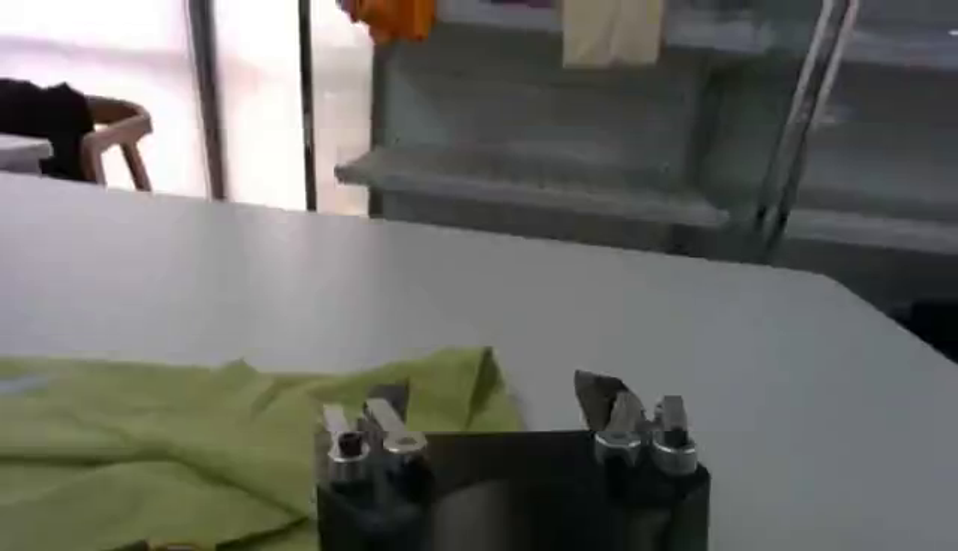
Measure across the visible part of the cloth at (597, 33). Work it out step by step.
Physical size ≈ 19.3 cm
Endpoints: (563, 33), (660, 33)
Apparent size = 660 − 563 = 97 px
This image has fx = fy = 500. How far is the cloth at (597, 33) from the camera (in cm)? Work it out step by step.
Depth = focal length × physical size / apparent size = 500 × 19.3 / 97 = 99.5 cm
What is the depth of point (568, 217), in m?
1.492
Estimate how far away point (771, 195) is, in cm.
98.1
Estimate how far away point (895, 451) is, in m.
0.294
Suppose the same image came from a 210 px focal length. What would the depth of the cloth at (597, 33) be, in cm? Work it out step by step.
Depth = focal length × physical size / apparent size = 210 × 19.3 / 97 = 41.8 cm
